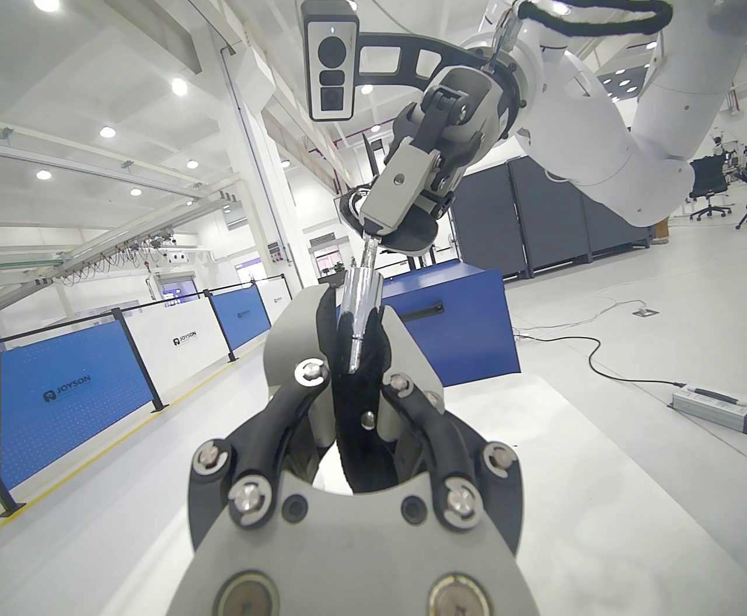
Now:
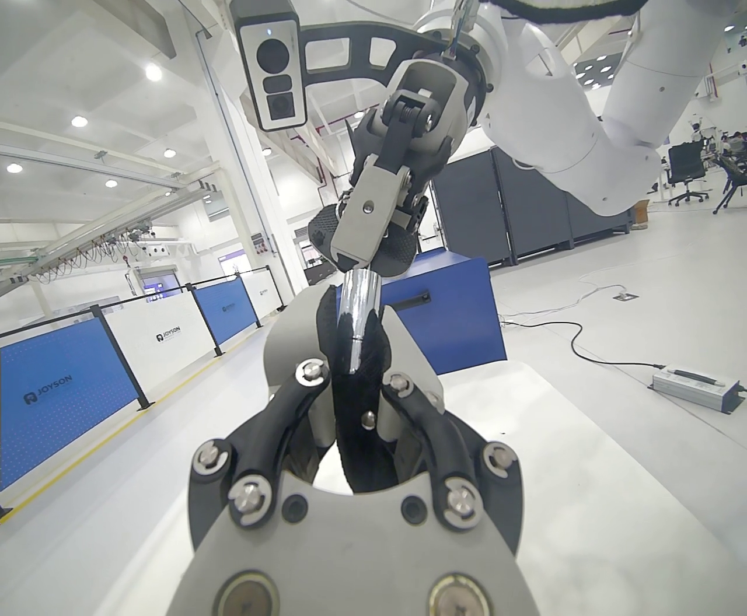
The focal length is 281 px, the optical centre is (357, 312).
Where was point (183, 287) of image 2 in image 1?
[200, 293]
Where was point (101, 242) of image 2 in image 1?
[124, 248]
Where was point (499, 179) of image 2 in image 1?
[516, 192]
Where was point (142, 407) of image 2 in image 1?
[156, 409]
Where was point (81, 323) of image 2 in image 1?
[101, 325]
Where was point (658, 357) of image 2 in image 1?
[678, 375]
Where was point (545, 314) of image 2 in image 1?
[562, 329]
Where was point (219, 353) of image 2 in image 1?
[233, 359]
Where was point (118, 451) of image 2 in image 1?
[131, 451]
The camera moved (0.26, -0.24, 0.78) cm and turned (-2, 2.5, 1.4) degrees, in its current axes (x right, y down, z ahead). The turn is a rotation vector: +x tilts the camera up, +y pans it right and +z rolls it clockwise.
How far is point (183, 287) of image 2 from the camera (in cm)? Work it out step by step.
Match in image 1: (200, 293)
Lens distortion: small
Corrected for the turn = (200, 293) rotated by (2, -2.5, -1.4) degrees = (182, 287)
Shift in x = 182 - 183 = -1 px, too small to triangulate
Depth by eye ≈ 420.3 cm
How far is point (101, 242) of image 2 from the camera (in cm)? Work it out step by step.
Match in image 1: (124, 248)
Lens distortion: too large to triangulate
Depth by eye ≈ 526.9 cm
